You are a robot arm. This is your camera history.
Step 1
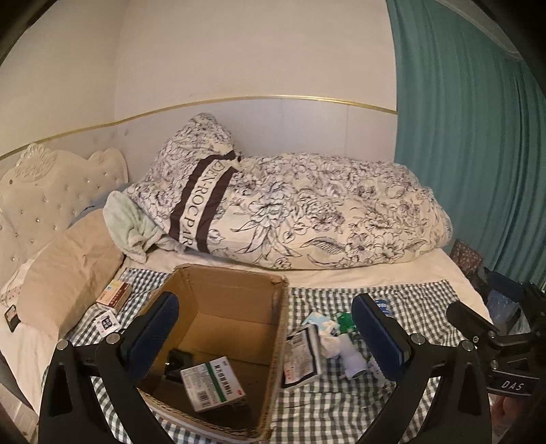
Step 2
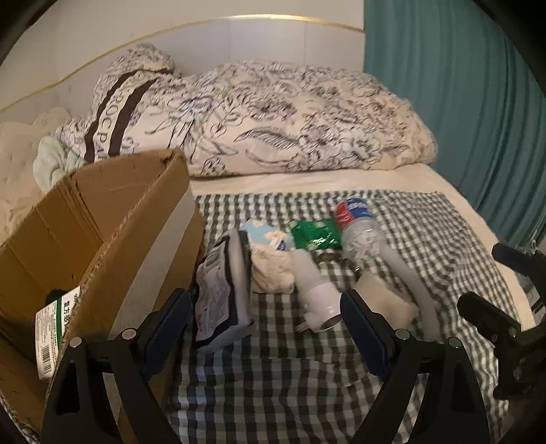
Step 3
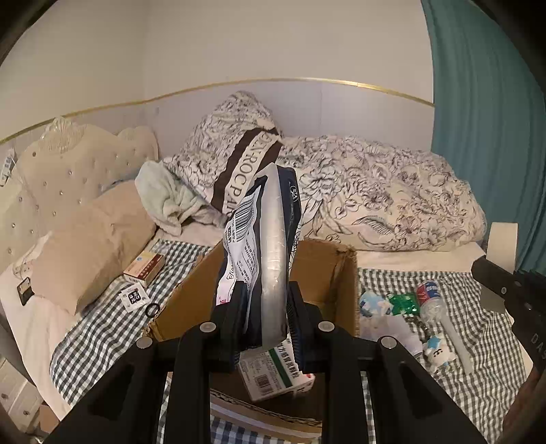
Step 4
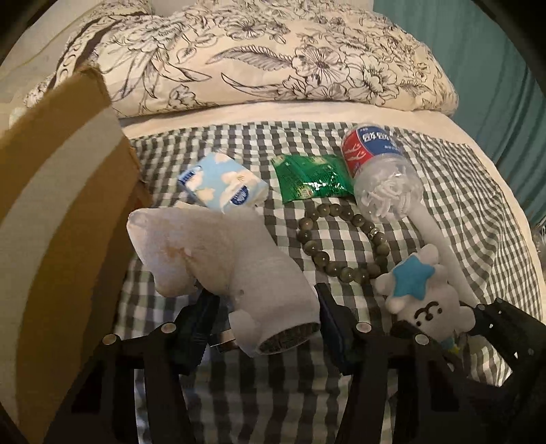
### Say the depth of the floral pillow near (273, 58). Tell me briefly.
Close to 24.8 centimeters.

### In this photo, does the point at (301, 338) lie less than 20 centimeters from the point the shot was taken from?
yes

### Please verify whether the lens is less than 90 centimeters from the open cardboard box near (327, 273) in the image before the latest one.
yes

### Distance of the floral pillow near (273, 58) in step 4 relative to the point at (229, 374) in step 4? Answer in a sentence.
They're about 39.4 centimeters apart.

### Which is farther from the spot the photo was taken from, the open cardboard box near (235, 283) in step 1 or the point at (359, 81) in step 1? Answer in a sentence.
The point at (359, 81) in step 1 is deeper.

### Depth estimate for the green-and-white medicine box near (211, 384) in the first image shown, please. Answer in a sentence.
That's 23.7 centimeters.

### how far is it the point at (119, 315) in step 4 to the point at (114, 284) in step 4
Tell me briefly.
~2.8 centimeters

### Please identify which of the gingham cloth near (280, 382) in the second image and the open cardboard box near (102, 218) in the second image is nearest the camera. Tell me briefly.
Going with the gingham cloth.

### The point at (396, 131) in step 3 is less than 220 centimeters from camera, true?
yes

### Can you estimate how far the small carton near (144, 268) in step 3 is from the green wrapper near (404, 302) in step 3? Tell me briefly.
About 61.9 centimeters.

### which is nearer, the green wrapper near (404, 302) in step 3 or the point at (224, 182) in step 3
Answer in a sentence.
The green wrapper near (404, 302) in step 3 is nearer.

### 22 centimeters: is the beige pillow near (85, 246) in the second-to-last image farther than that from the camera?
yes

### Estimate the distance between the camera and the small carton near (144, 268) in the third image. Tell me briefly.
46.0 centimeters or so.

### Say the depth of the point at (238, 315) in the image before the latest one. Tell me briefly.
Depth: 8.6 centimeters.

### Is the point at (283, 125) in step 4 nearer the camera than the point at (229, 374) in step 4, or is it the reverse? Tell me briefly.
Closer: the point at (229, 374) in step 4

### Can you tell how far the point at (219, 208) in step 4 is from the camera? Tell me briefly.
Around 16.2 centimeters.

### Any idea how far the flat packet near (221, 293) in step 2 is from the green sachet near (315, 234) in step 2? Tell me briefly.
Approximately 16.9 centimeters.

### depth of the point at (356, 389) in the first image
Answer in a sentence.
The point at (356, 389) in the first image sits about 28.7 centimeters away.

